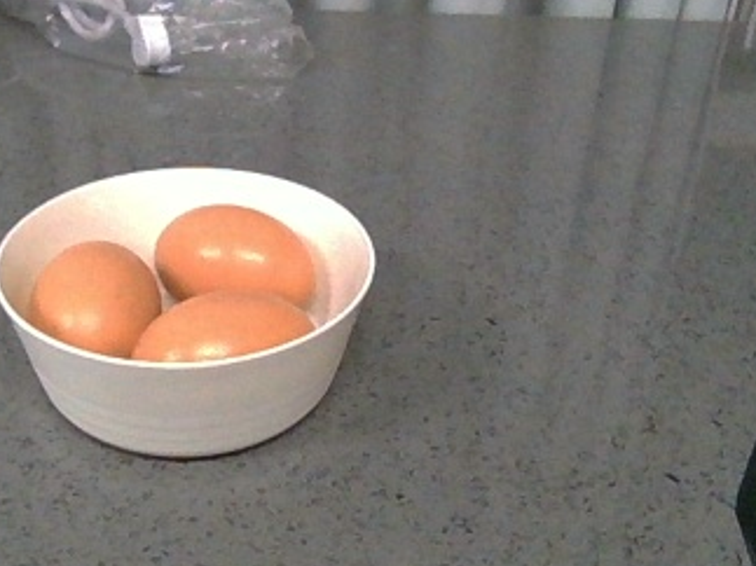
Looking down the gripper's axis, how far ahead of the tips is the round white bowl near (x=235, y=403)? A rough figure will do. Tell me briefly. It's 13 cm.
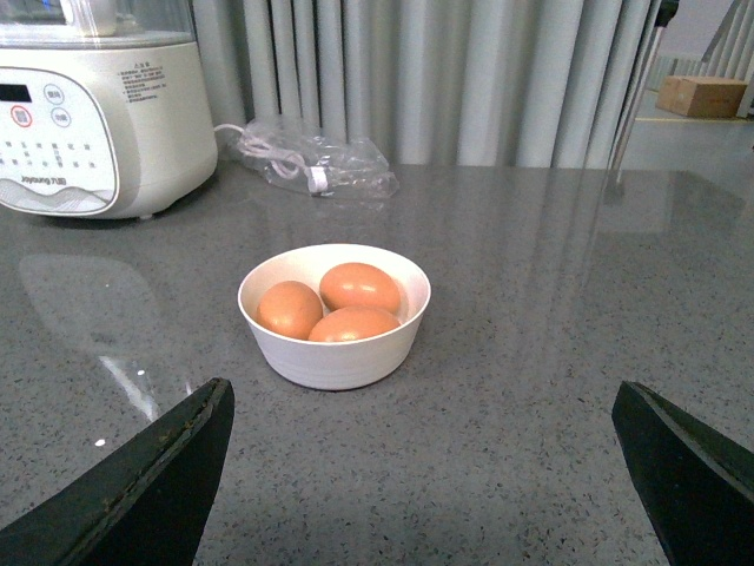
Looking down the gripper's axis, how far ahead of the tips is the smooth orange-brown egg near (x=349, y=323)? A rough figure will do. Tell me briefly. It's 14 cm.
